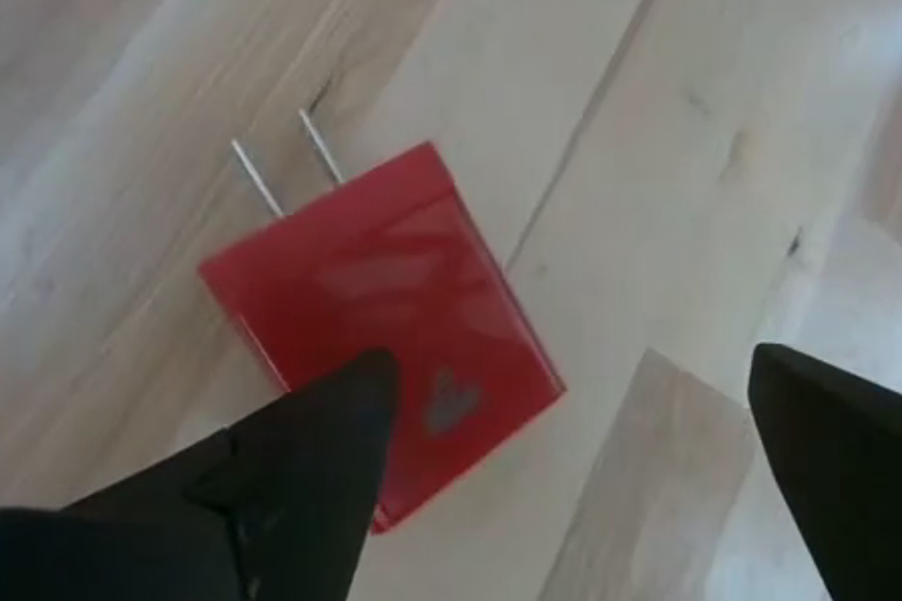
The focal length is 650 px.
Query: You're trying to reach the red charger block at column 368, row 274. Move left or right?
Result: Left.
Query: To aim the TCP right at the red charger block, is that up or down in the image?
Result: Up.
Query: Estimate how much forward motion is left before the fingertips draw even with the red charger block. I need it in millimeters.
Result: 11 mm.
